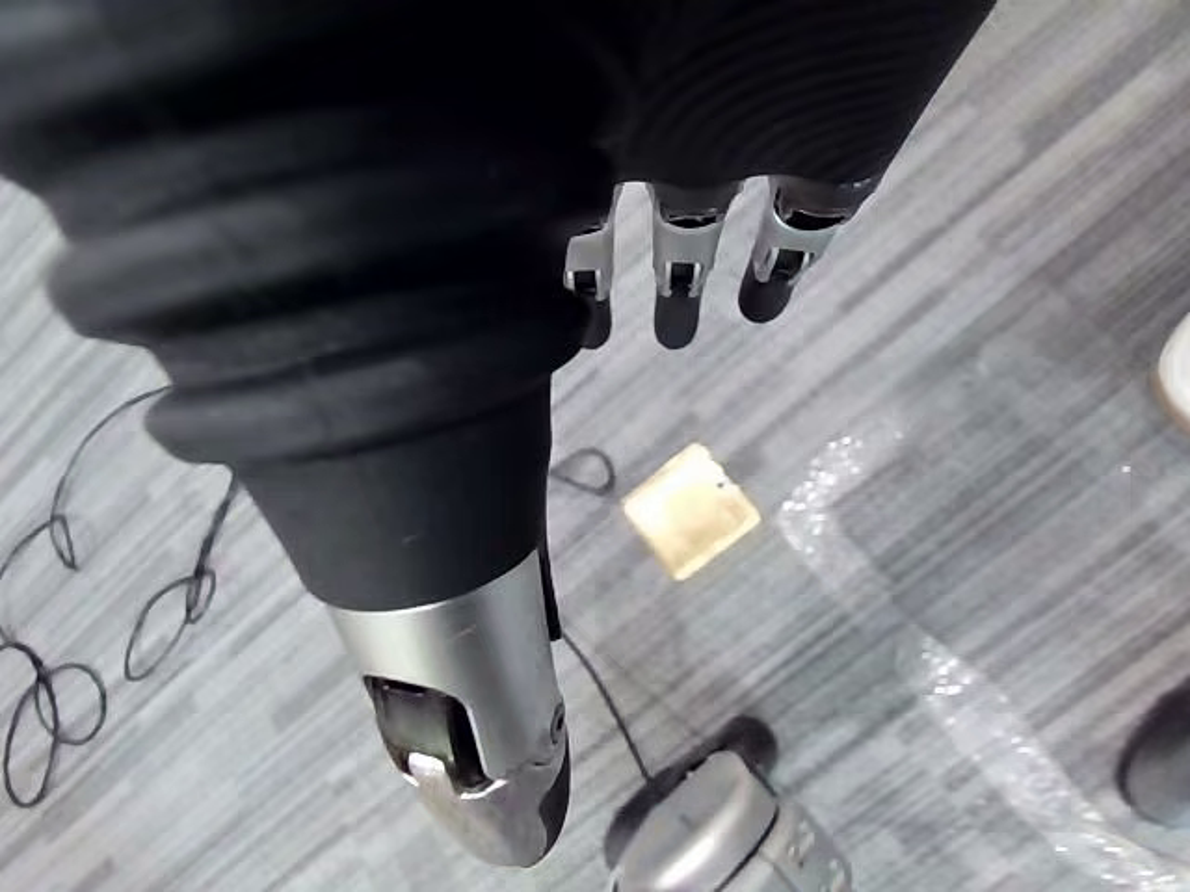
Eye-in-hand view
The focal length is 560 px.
Query: Judging by the image, how wide do you think the brass floor plate is? Roughly is fine. Spell it out.
Result: Eleven centimetres.
Query: What distance separates the brass floor plate from the camera? Roughly is fine. Spell it out.
Result: Sixty-one centimetres.
